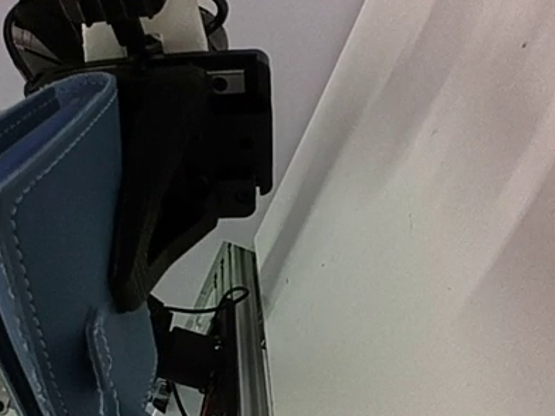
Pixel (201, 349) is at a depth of 51.4 cm.
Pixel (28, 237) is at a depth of 7.8 cm.
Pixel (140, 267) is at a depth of 13.6 cm.
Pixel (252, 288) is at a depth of 58.6 cm.
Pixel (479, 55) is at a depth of 28.0 cm.
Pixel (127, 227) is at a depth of 13.3 cm.
